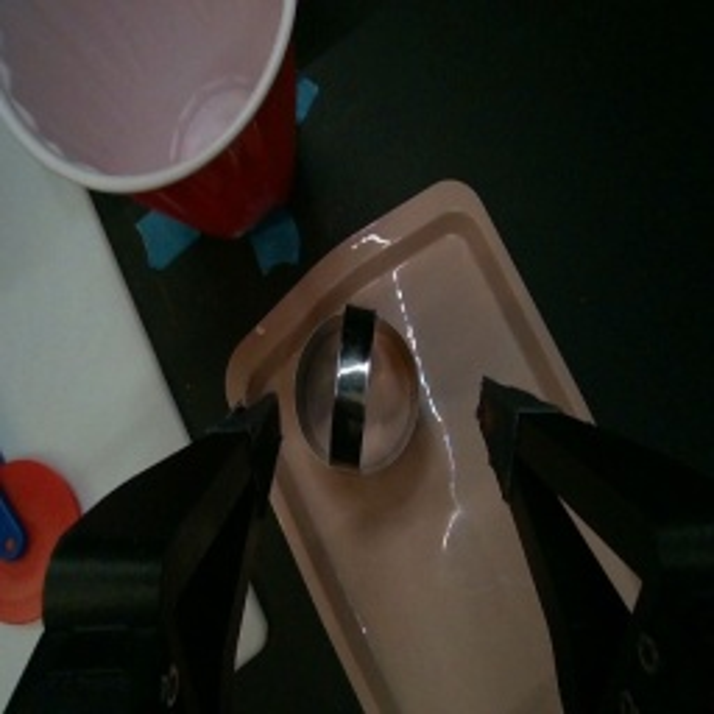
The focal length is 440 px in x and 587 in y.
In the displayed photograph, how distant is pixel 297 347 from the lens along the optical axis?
268 millimetres

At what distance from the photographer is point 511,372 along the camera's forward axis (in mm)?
265

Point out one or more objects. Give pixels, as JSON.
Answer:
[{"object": "cookie cutter", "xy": [361, 391]}]

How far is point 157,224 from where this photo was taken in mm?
279

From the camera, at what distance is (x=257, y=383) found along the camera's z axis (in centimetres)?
26.5

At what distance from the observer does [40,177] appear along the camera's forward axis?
11.05 inches
